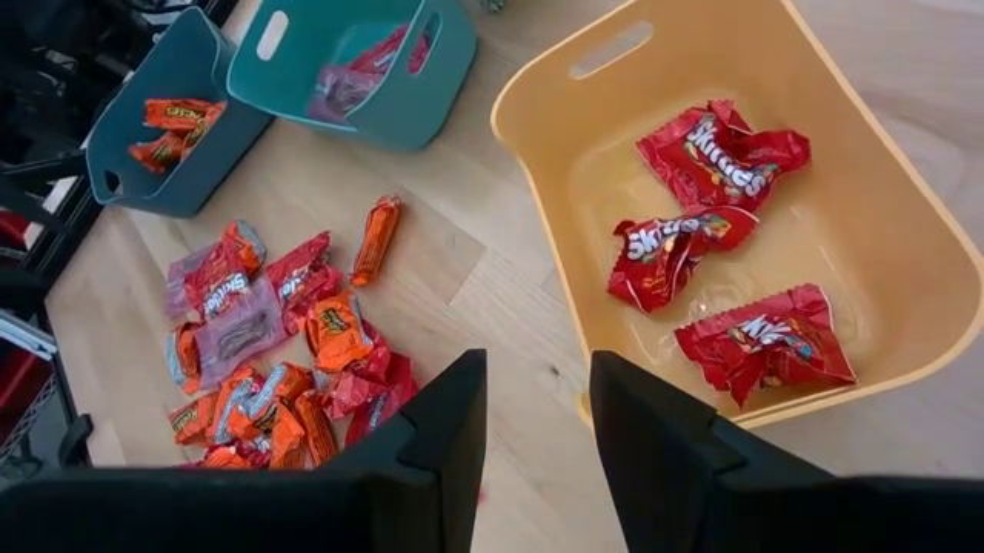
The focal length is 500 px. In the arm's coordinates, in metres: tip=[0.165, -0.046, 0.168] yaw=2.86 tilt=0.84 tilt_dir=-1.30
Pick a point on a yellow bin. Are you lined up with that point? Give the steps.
Yellow bin: at (858, 232)
Going straight down, the gripper lands at: (688, 411)
Error right in the image ≈ 0.086 m
Error up in the image ≈ 0.075 m
Image right, in the arm's axes = (cos(yaw), sin(yaw)) = (cos(2.86), sin(2.86)) = (-0.961, 0.278)
Image up, in the arm's axes = (-sin(yaw), cos(yaw)) = (-0.278, -0.961)
Move = error right × image right + error up × image up = 0.086 × (-0.961, 0.278) + 0.075 × (-0.278, -0.961) = (-0.103, -0.048) m
Target = tip + move = (0.165, -0.046) + (-0.103, -0.048) = (0.062, -0.094) m
Length of the move = √((-0.103)² + (-0.048)²) = 0.114 m
Lined up (within 0.02 m)? 0.114 ≥ 0.02, so no
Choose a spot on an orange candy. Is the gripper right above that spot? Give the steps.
Orange candy: at (385, 214)
Going straight down, the gripper lands at: (688, 411)
Error right in the image ≈ -0.199 m
Error up in the image ≈ 0.149 m
Image right, in the arm's axes = (cos(yaw), sin(yaw)) = (cos(2.86), sin(2.86)) = (-0.961, 0.278)
Image up, in the arm's axes = (-sin(yaw), cos(yaw)) = (-0.278, -0.961)
Move = error right × image right + error up × image up = -0.199 × (-0.961, 0.278) + 0.149 × (-0.278, -0.961) = (0.150, -0.199) m
Target = tip + move = (0.165, -0.046) + (0.150, -0.199) = (0.315, -0.245) m
Length of the move = √(0.150² + (-0.199)²) = 0.249 m
Lined up (within 0.02 m)? 0.249 ≥ 0.02, so no
